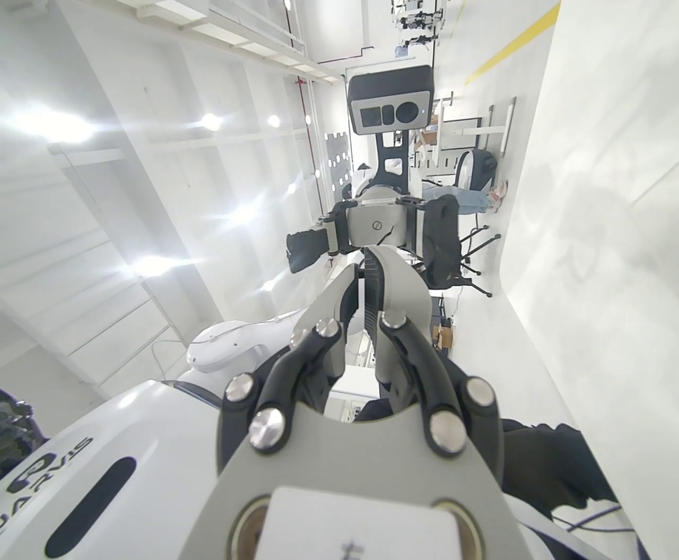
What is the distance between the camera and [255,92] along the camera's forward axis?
4980mm

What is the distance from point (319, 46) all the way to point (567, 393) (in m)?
7.91

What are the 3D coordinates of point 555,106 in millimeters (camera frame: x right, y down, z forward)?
(253, -202, 307)

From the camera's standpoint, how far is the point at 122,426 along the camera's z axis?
28.7 cm

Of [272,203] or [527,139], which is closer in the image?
[527,139]

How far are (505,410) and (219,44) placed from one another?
6.91m

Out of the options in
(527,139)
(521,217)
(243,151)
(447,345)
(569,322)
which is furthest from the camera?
(243,151)

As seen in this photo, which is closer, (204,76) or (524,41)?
(524,41)

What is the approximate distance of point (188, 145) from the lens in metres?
3.91

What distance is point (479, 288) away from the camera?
2.57 m

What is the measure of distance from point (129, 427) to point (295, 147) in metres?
6.60

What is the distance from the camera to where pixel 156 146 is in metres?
3.57

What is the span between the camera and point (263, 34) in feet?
15.71

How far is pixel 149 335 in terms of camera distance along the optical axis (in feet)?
12.92

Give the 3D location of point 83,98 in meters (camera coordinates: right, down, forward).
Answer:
(-3.565, -2.109, 3.020)

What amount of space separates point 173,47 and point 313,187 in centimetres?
360.5

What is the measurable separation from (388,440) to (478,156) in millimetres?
3089

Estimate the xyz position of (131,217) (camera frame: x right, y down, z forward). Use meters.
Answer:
(-3.523, -0.682, 3.649)

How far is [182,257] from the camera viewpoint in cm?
398.2

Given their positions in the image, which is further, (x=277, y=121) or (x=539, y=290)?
(x=277, y=121)

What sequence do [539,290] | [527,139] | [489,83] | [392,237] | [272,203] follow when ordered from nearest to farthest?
[392,237], [539,290], [527,139], [489,83], [272,203]

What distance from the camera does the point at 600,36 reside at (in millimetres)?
233

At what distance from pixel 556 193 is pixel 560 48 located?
0.622 ft
